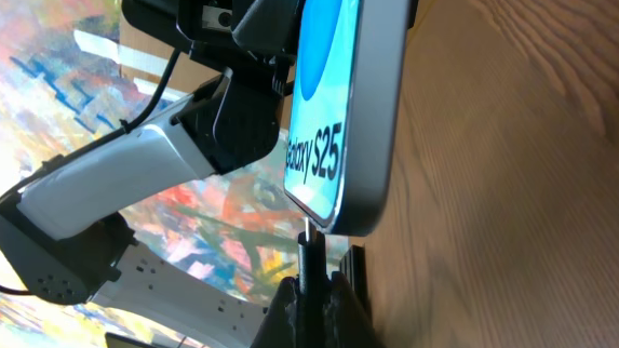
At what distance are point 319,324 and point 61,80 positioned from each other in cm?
104.6

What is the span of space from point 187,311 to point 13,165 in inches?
41.53

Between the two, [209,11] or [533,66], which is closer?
[209,11]

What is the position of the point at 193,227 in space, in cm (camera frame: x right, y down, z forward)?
(-40.6, 18.8, 122.1)

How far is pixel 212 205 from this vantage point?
1141 mm

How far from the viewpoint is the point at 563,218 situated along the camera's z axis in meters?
0.275

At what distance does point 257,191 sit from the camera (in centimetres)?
108.5

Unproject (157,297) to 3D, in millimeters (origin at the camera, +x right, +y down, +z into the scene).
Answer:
(-170, 138, 386)

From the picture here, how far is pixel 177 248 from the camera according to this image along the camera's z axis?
4.269 ft

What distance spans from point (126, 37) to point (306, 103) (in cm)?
85.4

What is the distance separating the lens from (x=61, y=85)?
0.878 meters

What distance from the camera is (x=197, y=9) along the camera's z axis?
15.0 cm

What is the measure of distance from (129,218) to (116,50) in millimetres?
632

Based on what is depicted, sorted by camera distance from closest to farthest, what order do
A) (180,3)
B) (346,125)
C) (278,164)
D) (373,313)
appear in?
(346,125) → (180,3) → (373,313) → (278,164)

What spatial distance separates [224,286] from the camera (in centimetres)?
144.8

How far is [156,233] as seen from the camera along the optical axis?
125.7 centimetres

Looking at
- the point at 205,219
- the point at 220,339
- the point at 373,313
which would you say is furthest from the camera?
the point at 205,219

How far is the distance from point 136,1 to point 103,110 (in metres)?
0.846

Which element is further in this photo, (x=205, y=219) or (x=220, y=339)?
(x=205, y=219)

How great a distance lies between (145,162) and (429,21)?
605 mm

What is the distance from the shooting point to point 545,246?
0.283 meters

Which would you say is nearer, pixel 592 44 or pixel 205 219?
pixel 592 44

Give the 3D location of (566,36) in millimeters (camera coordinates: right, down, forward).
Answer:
(242, -130, 332)
